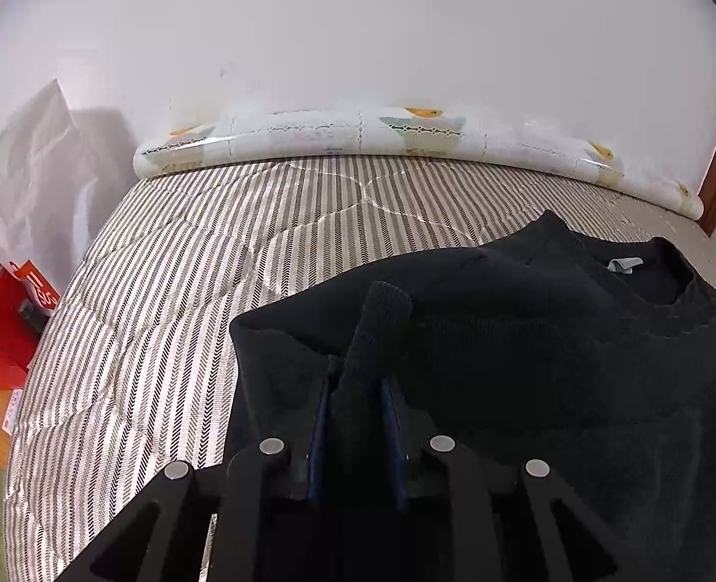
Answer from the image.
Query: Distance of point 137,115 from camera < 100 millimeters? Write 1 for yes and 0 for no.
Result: 0
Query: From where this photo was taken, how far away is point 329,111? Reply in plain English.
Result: In this image, the depth of point 329,111 is roughly 279 millimeters.
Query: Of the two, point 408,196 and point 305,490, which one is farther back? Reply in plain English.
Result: Of point 408,196 and point 305,490, the one with the larger depth is point 408,196.
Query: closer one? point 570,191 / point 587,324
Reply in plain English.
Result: Of point 570,191 and point 587,324, nearest the camera position is point 587,324.
